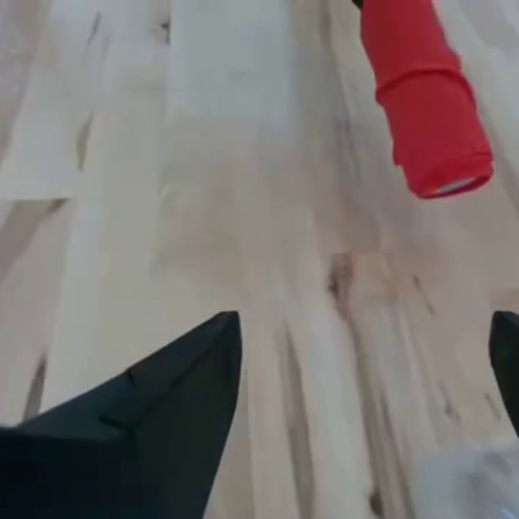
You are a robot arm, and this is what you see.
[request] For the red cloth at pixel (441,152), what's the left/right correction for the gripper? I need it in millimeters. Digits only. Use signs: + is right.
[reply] 43
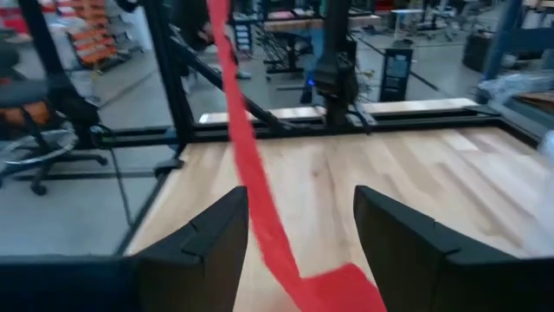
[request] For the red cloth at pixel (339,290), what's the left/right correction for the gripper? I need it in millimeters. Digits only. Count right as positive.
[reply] 63
